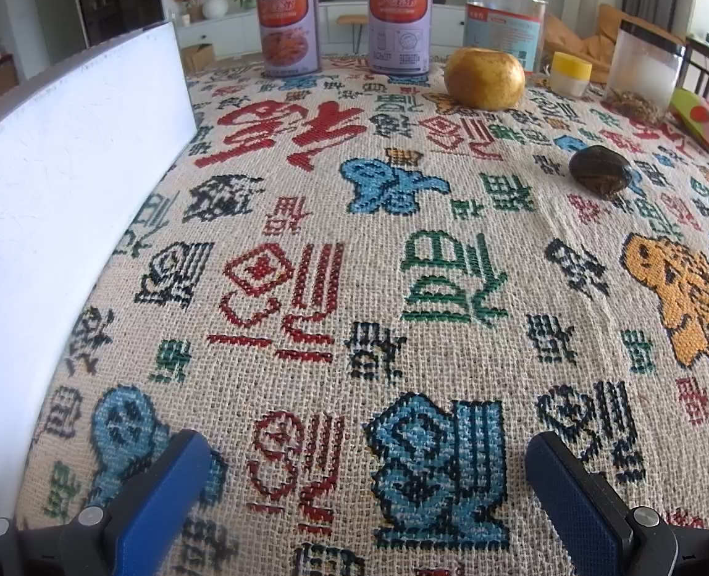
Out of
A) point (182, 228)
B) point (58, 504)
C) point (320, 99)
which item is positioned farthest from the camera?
point (320, 99)

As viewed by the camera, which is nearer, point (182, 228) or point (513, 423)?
point (513, 423)

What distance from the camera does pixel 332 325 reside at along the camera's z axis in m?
0.140

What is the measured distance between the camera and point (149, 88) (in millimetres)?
193

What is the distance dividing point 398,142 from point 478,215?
86mm

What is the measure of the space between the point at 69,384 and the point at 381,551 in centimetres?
13.8

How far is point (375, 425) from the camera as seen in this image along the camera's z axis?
0.114 meters

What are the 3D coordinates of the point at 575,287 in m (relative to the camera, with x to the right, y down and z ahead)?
(0.097, -0.002, 0.149)

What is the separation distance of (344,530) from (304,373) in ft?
0.178

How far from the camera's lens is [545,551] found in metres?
0.081

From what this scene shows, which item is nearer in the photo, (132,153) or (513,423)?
(513,423)

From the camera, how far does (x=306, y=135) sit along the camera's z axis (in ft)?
0.820

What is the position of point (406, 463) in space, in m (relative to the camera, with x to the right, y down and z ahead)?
(0.016, 0.052, 0.105)

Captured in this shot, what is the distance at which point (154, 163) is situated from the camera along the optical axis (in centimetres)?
21.4

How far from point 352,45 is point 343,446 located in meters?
2.722

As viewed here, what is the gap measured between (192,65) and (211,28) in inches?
15.01

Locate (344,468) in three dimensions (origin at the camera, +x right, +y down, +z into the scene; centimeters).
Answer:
(-0.3, 5.3, 10.5)

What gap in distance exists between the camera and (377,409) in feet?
0.385

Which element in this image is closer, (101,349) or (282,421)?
(282,421)

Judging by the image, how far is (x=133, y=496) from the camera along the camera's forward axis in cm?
6.7

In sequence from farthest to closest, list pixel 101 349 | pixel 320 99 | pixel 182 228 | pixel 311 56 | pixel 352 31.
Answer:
pixel 352 31 > pixel 311 56 > pixel 320 99 > pixel 182 228 > pixel 101 349

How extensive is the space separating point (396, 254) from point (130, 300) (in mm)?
123

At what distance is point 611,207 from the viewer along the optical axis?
19.3 centimetres
